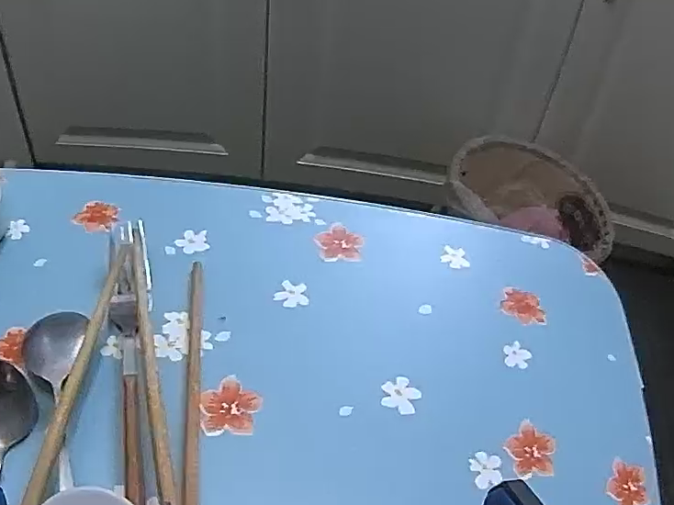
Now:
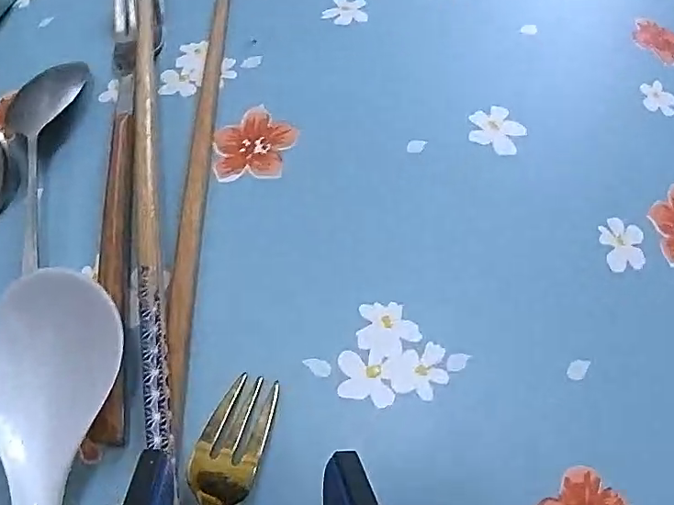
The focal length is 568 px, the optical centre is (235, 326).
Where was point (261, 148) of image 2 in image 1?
[236, 410]
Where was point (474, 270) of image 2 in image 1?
[387, 496]
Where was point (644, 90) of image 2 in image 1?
[506, 350]
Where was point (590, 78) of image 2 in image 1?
[467, 345]
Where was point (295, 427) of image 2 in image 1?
out of view
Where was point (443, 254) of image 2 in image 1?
[366, 487]
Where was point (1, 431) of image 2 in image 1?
out of view
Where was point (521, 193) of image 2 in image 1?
[417, 440]
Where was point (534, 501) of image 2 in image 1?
out of view
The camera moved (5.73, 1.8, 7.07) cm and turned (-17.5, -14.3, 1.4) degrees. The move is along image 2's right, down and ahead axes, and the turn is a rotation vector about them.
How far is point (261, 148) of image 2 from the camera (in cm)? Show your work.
In image 1: (236, 410)
Lens distortion: small
Without the rotation = (236, 410) rotated by (17.5, 14.3, -1.4) degrees = (382, 232)
Parallax in x = 382 − 261 = 121 px
Pixels from centre = 382 − 235 = 147 px
Depth = (focal length × move right − pixels from centre × move ahead) / parallax = (568 × 5.73 − 147 × 7.07) / 121 = (3254.64 − 1039.29) / 121 = 2215.35 / 121 = 18.3 cm
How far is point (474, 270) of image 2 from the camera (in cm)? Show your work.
In image 1: (387, 496)
Lens distortion: too large to triangulate
Estimated depth ≈ 15.6 cm
